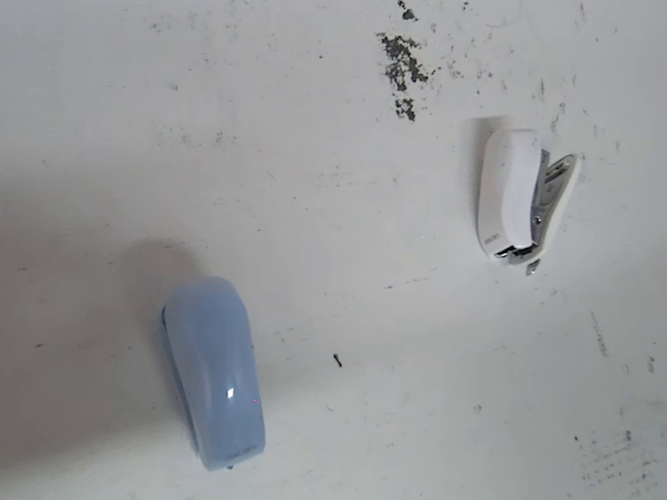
To look directly at the light blue mini stapler at pixel (208, 340), should a person facing the camera head-on turn right or left? right
Swinging the camera right or left would put the light blue mini stapler at pixel (208, 340) closer to the centre of view. Which is it? left
If the picture were flipped upside down, would the white mini stapler at pixel (527, 183) be above the light blue mini stapler at pixel (208, 340)? no
If the photo were mistakenly rotated 180 degrees and then flipped left-to-right, which side of centre would the white mini stapler at pixel (527, 183) be on, right or left? right
